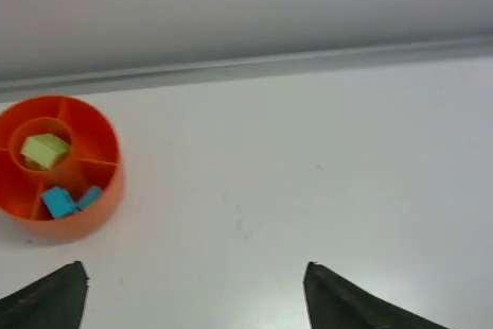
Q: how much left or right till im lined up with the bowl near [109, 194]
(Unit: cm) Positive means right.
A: -10.1
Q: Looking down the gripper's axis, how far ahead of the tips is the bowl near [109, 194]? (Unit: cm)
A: 22.9
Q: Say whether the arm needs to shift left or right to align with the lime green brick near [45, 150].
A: left
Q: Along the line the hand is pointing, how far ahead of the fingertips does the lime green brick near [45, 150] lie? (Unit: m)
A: 0.237
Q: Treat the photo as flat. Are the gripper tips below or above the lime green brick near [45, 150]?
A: below
